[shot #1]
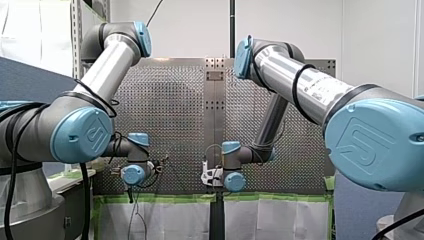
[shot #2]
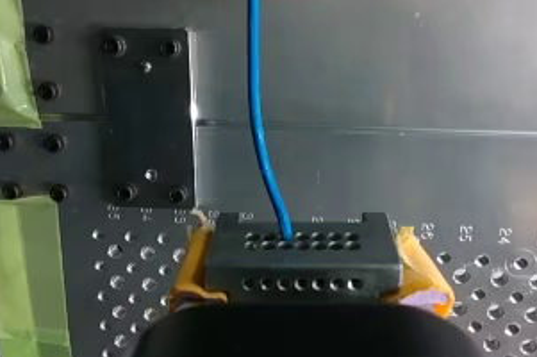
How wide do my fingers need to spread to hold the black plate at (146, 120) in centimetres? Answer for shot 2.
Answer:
Roughly 4.9 cm
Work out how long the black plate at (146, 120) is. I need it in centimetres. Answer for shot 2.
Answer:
Roughly 9.7 cm
